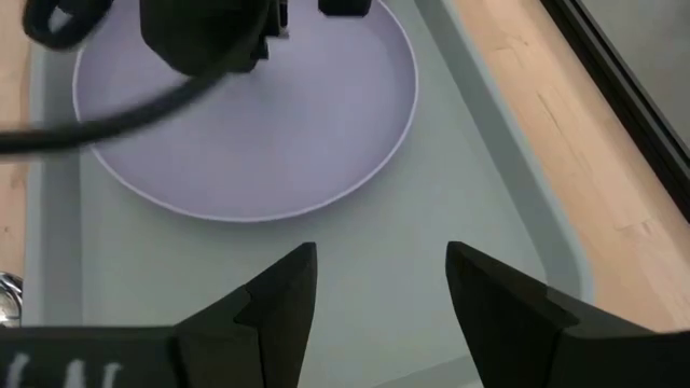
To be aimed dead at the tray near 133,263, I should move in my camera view down.
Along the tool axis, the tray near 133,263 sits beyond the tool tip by 10.8 cm.
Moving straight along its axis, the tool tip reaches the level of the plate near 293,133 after 18.8 cm.
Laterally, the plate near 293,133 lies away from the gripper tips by 5.4 cm to the left.
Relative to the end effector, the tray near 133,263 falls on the left.
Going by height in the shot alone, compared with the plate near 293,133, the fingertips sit lower.
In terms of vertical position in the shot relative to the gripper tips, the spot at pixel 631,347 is further down.
